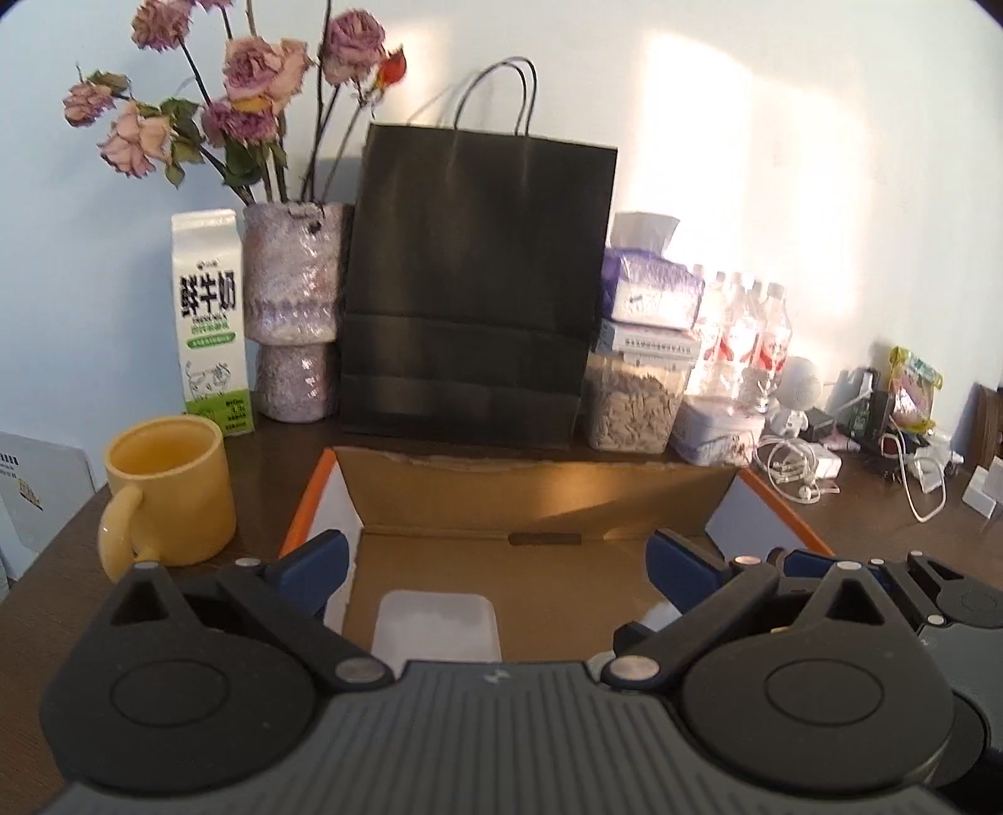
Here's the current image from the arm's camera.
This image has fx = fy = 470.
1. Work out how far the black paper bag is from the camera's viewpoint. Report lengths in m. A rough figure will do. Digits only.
0.44
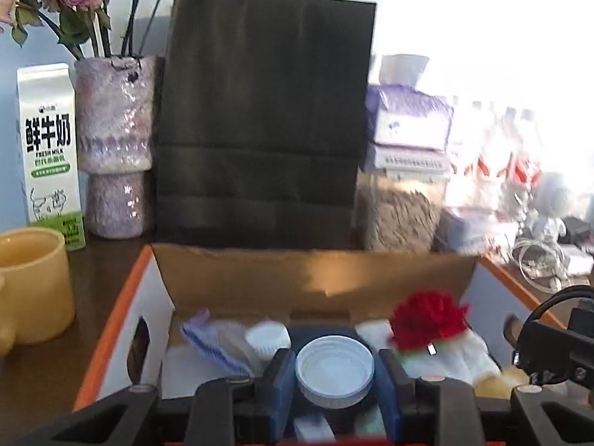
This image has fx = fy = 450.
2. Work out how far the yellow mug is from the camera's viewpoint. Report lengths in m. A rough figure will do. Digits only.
0.30
